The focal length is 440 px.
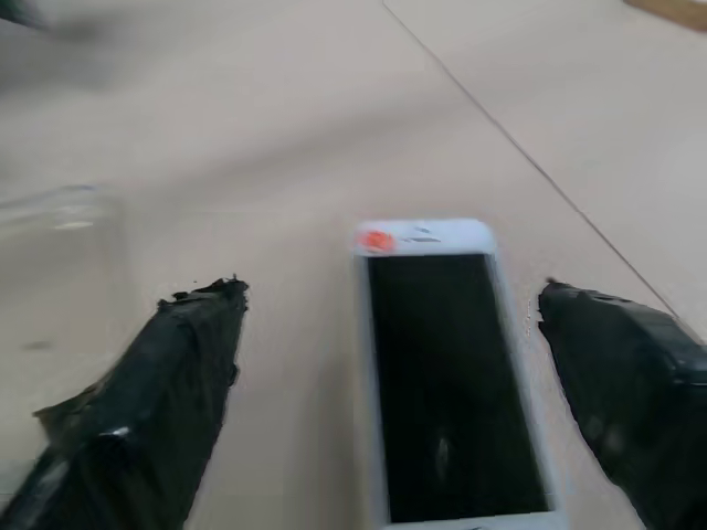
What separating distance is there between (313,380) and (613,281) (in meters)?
0.12

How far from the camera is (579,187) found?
18.3 centimetres

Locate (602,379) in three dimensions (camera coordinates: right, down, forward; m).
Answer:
(0.044, 0.020, 0.075)

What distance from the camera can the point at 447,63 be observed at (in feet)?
0.77

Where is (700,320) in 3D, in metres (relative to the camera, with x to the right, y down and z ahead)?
(0.124, 0.020, 0.151)

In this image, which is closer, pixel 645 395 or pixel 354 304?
pixel 645 395

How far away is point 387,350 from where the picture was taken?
135mm

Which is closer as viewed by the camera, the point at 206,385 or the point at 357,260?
the point at 206,385

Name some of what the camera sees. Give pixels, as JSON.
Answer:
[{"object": "smartphone", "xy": [449, 374]}]

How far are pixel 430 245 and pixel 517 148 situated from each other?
7.7cm

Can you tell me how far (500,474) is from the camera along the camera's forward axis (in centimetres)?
11.5

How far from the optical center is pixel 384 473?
0.12 m

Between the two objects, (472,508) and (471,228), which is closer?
(472,508)

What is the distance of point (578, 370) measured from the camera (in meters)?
0.08

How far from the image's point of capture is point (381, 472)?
0.382 feet

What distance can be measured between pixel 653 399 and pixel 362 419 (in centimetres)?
7.9

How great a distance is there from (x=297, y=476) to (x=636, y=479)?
0.08 meters

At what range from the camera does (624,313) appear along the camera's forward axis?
0.07 metres
